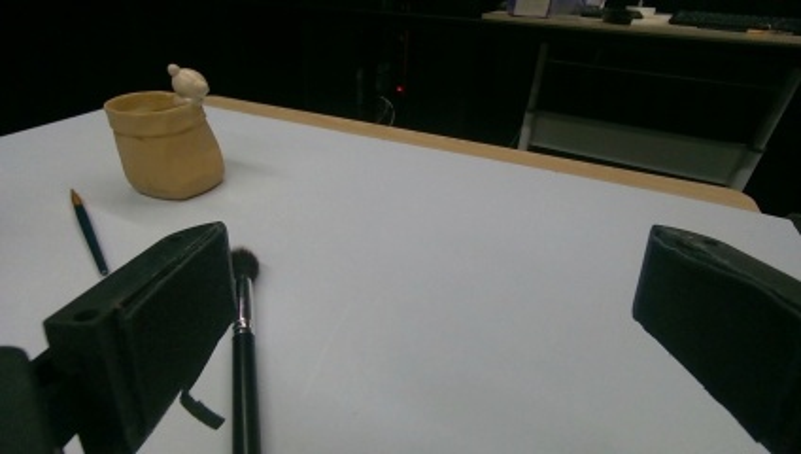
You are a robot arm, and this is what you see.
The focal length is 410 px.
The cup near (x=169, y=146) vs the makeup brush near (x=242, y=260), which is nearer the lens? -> The makeup brush.
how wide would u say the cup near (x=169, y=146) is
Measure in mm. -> Around 78 mm.
